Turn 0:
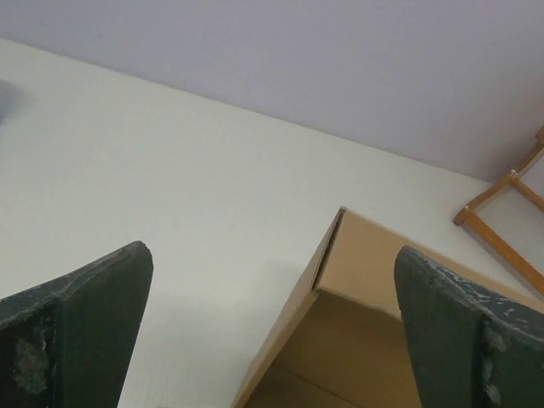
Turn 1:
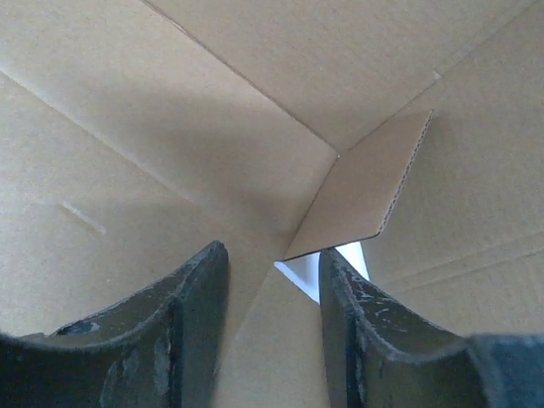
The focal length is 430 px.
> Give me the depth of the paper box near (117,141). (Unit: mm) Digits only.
214
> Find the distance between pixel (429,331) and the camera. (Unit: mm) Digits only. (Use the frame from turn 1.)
75
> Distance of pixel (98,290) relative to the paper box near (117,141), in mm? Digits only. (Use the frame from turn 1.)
73
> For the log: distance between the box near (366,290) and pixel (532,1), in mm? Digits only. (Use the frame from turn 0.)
454
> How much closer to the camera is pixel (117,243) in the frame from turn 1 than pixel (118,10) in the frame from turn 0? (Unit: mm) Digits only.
300
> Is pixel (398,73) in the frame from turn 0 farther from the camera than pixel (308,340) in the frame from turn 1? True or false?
true
